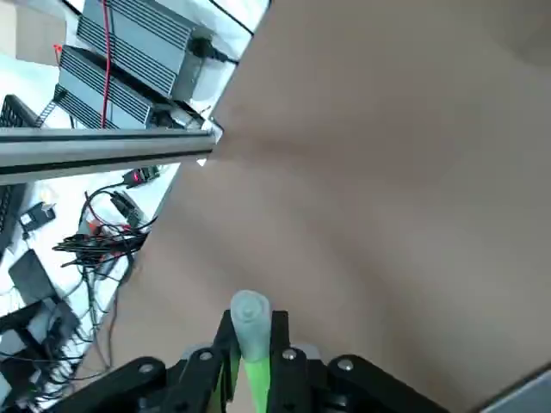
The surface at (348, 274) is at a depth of 0.527 meters.
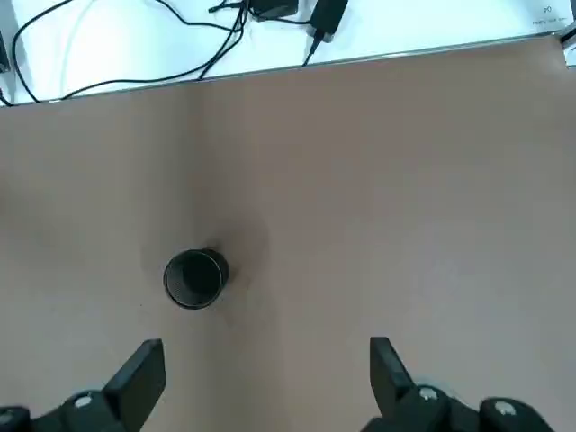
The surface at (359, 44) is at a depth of 0.651 meters.
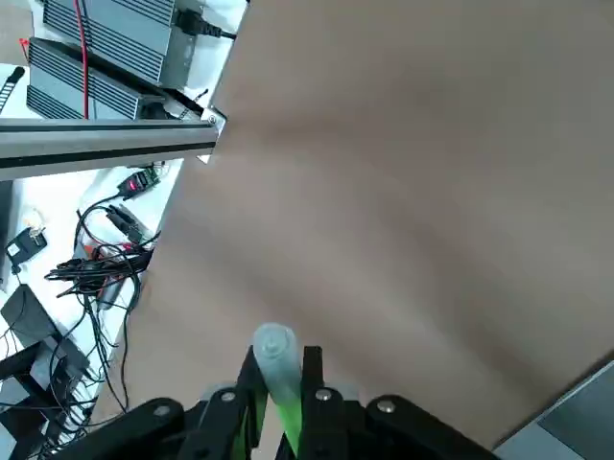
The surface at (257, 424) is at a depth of 0.121 meters.
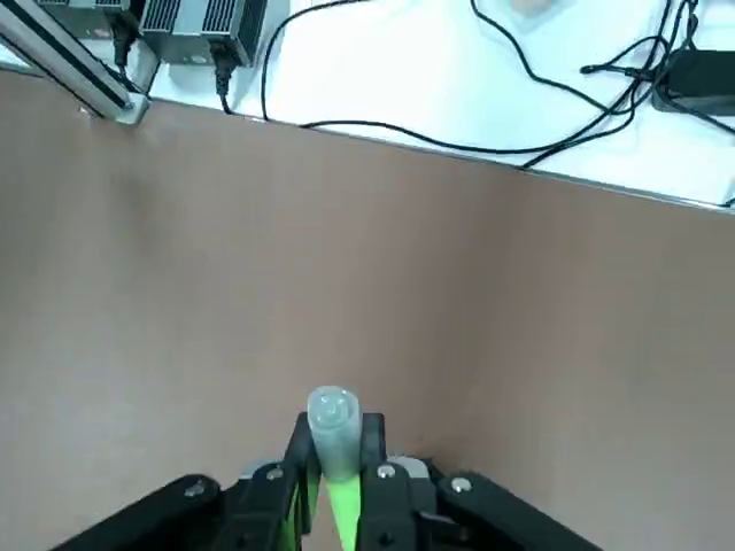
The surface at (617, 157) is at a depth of 0.462 meters.
